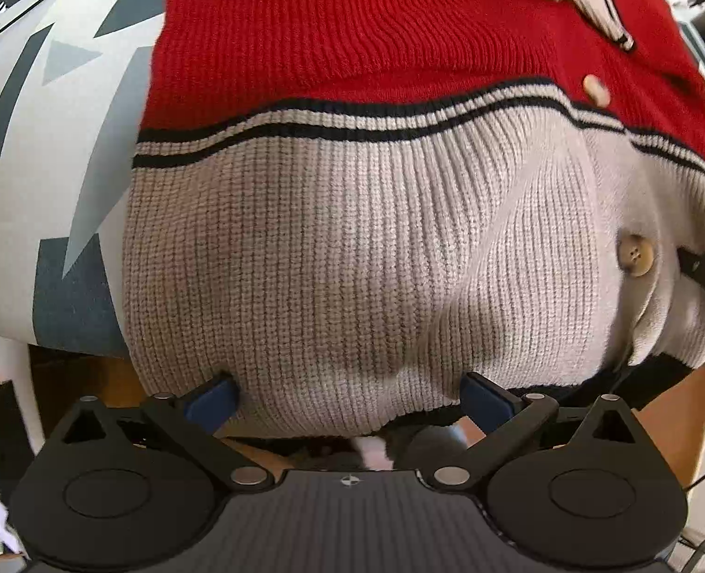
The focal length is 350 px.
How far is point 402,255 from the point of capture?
12.4 centimetres

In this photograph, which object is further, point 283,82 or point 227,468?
point 283,82

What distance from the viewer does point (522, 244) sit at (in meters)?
0.134

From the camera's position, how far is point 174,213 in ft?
0.414

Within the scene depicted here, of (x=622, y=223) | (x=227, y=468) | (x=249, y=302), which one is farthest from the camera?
(x=622, y=223)

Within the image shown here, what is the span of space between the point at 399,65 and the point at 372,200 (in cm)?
7.2

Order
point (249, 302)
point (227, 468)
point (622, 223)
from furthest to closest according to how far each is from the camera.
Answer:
point (622, 223) > point (249, 302) > point (227, 468)

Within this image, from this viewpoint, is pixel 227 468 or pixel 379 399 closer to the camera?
pixel 227 468

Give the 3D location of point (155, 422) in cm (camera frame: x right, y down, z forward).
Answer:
(-5.1, 3.5, 7.5)

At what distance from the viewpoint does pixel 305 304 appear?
4.86 inches

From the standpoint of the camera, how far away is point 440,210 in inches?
4.90

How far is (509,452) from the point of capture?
0.218 feet

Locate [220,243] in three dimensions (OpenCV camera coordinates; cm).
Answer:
(-4.9, -1.6, 12.3)

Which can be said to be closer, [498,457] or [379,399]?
[498,457]

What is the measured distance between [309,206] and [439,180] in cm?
5.0

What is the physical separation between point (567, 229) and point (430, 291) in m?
0.076

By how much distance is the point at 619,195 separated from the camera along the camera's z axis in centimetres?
15.8

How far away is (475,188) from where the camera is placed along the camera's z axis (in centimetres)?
12.4

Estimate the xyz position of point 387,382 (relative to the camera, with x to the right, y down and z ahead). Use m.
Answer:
(0.014, 0.038, 0.134)

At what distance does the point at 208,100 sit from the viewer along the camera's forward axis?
13.2cm

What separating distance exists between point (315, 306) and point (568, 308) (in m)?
0.114

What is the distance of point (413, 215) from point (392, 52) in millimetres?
83

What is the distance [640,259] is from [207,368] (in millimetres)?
230
